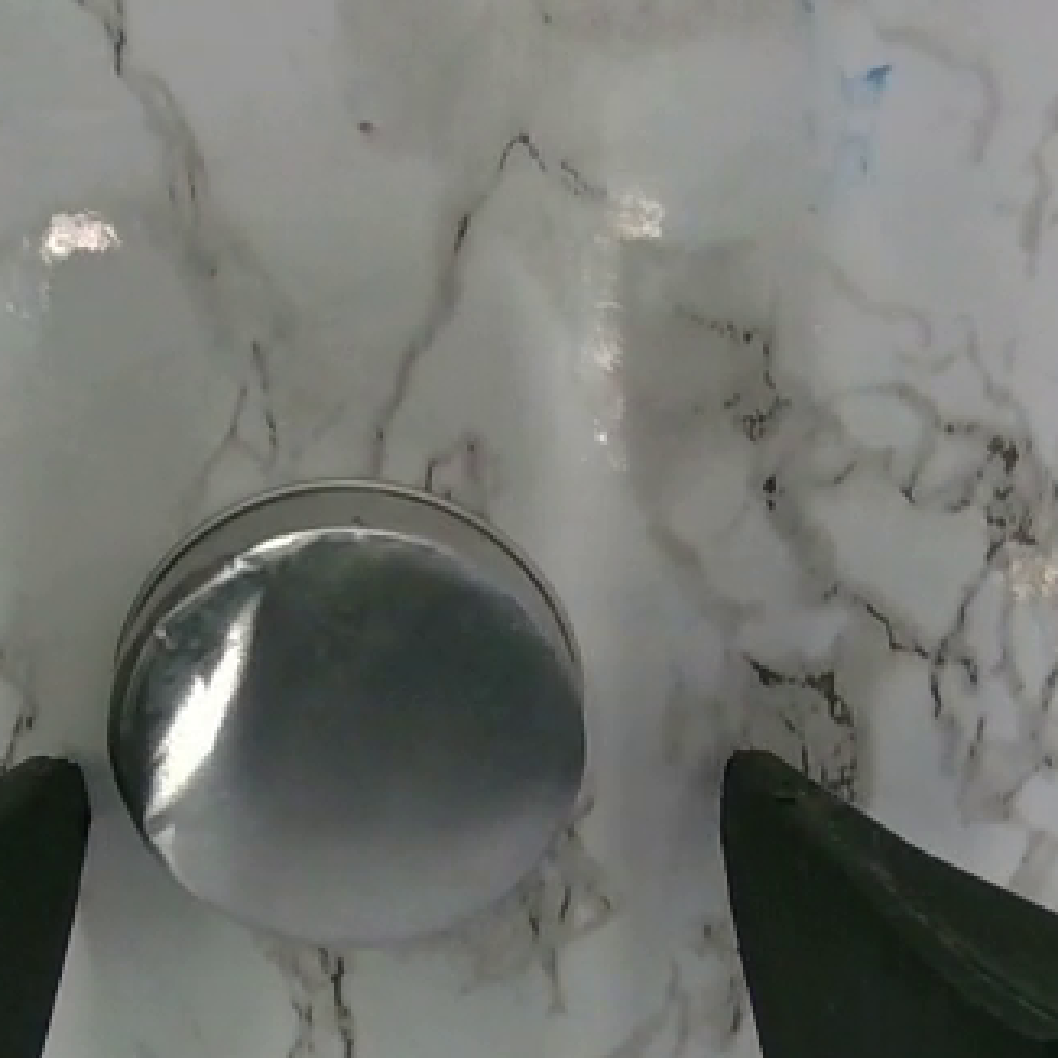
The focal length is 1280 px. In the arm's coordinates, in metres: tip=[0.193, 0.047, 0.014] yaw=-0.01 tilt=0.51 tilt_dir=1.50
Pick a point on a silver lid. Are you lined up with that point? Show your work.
Silver lid: at (348, 683)
Spot straight below the gripper: (394, 785)
Offset right in the picture ≈ -0.004 m
Offset up in the picture ≈ 0.017 m
Picture right, in the arm's axes = (cos(yaw), sin(yaw)) = (cos(-0.01), sin(-0.01)) = (1.000, -0.010)
Picture up, in the arm's axes = (-sin(yaw), cos(yaw)) = (0.010, 1.000)
Move = offset right * picture right + offset up * picture up = -0.004 * (1.000, -0.010) + 0.017 * (0.010, 1.000) = (-0.004, 0.017) m
Target = tip + move = (0.193, 0.047) + (-0.004, 0.017) = (0.189, 0.064) m
Distance to move = sqrt((-0.004)^2 + 0.017^2) = 0.017 m
Lined up (within 0.02 m)? 0.017 < 0.02, so yes
